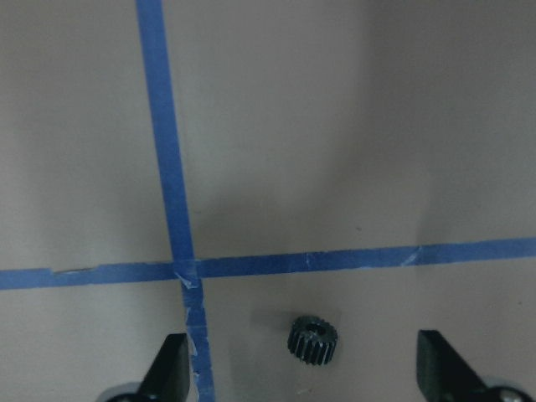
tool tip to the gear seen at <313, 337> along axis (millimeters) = 18
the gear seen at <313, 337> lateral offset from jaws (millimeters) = right: 7
